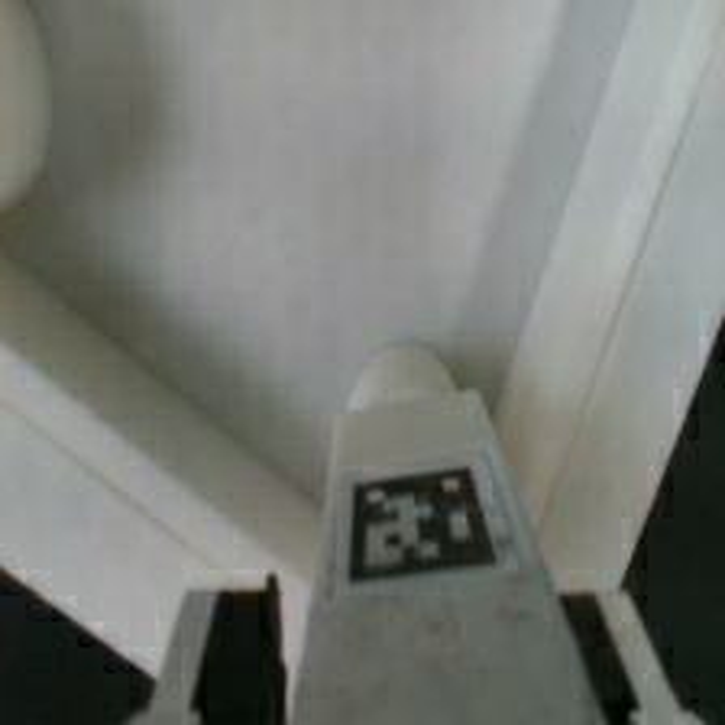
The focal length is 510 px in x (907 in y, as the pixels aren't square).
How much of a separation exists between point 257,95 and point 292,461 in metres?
0.054

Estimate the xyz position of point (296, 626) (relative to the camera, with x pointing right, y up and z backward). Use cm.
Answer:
(-1.6, -3.4, -11.4)

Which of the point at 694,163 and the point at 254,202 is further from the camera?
the point at 254,202

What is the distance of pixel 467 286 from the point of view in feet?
0.437

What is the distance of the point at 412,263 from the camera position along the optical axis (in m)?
0.132

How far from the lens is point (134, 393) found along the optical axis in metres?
0.124

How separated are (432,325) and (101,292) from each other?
0.277 ft

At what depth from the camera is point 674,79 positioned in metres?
0.103

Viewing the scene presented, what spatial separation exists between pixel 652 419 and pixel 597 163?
1.39 inches

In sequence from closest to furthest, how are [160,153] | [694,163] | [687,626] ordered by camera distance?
[694,163]
[160,153]
[687,626]

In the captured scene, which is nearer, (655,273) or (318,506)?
(655,273)

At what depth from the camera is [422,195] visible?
0.130 metres

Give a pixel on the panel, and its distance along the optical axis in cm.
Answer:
(260, 195), 12.8 cm

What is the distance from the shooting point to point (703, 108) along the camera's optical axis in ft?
0.339

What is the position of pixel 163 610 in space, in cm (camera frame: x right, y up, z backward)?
(-4.5, -3.2, -11.4)

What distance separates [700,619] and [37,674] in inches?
7.59

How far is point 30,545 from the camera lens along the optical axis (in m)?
0.111

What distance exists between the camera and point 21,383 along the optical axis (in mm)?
109

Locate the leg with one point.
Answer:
[422,525]
